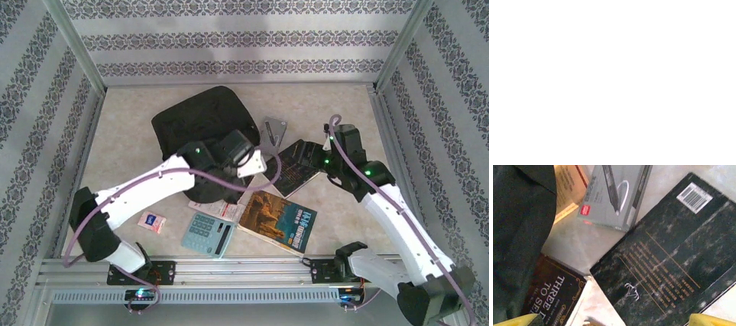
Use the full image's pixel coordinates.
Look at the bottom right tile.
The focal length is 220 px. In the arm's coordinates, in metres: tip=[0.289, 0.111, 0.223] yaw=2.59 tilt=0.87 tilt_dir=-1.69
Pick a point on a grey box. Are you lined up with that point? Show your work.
Grey box: at (619, 180)
Spot straight below the gripper: (685, 316)
Gap right in the picture ≈ -0.071 m
Gap up in the picture ≈ 0.194 m
Picture right, in the arm's axes = (cos(yaw), sin(yaw)) = (cos(2.59), sin(2.59)) = (-0.852, 0.524)
Picture up, in the arm's axes = (-sin(yaw), cos(yaw)) = (-0.524, -0.852)
Move = gap right × picture right + gap up × picture up = -0.071 × (-0.852, 0.524) + 0.194 × (-0.524, -0.852) = (-0.041, -0.202) m
New position = tip + move = (0.289, 0.111) + (-0.041, -0.202) = (0.248, -0.091) m
Distance to move = √((-0.041)² + (-0.202)²) = 0.206 m
Lined up (within 0.02 m)? 0.206 ≥ 0.02, so no
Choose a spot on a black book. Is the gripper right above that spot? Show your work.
Black book: at (681, 263)
Spot straight below the gripper: (685, 316)
Gap right in the picture ≈ 0.000 m
Gap up in the picture ≈ 0.066 m
Picture right, in the arm's axes = (cos(yaw), sin(yaw)) = (cos(2.59), sin(2.59)) = (-0.852, 0.524)
Picture up, in the arm's axes = (-sin(yaw), cos(yaw)) = (-0.524, -0.852)
Move = gap right × picture right + gap up × picture up = 0.000 × (-0.852, 0.524) + 0.066 × (-0.524, -0.852) = (-0.035, -0.056) m
New position = tip + move = (0.289, 0.111) + (-0.035, -0.056) = (0.254, 0.055) m
Distance to move = √((-0.035)² + (-0.056)²) = 0.066 m
Lined up (within 0.02 m)? 0.066 ≥ 0.02, so no
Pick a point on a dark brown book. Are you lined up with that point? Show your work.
Dark brown book: at (556, 298)
Spot straight below the gripper: (685, 316)
Gap right in the picture ≈ -0.200 m
Gap up in the picture ≈ 0.029 m
Picture right, in the arm's axes = (cos(yaw), sin(yaw)) = (cos(2.59), sin(2.59)) = (-0.852, 0.524)
Picture up, in the arm's axes = (-sin(yaw), cos(yaw)) = (-0.524, -0.852)
Move = gap right × picture right + gap up × picture up = -0.200 × (-0.852, 0.524) + 0.029 × (-0.524, -0.852) = (0.155, -0.130) m
New position = tip + move = (0.289, 0.111) + (0.155, -0.130) = (0.444, -0.019) m
Distance to move = √(0.155² + (-0.130)²) = 0.202 m
Lined up (within 0.02 m)? 0.202 ≥ 0.02, so no
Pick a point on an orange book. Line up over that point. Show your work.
Orange book: at (570, 185)
Spot straight below the gripper: (685, 316)
Gap right in the picture ≈ -0.172 m
Gap up in the picture ≈ 0.223 m
Picture right, in the arm's axes = (cos(yaw), sin(yaw)) = (cos(2.59), sin(2.59)) = (-0.852, 0.524)
Picture up, in the arm's axes = (-sin(yaw), cos(yaw)) = (-0.524, -0.852)
Move = gap right × picture right + gap up × picture up = -0.172 × (-0.852, 0.524) + 0.223 × (-0.524, -0.852) = (0.030, -0.280) m
New position = tip + move = (0.289, 0.111) + (0.030, -0.280) = (0.319, -0.169) m
Distance to move = √(0.030² + (-0.280)²) = 0.282 m
Already lined up (within 0.02 m)? 0.282 ≥ 0.02, so no
